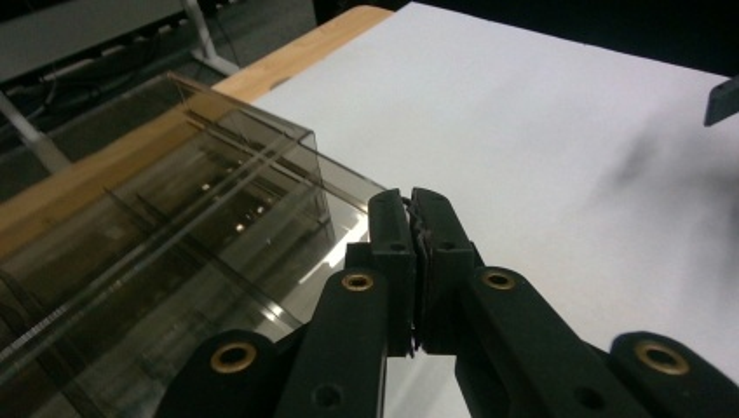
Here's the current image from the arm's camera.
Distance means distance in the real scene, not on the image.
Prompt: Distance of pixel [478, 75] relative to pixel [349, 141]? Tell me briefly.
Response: About 0.177m apart.

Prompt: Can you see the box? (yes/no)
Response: Yes.

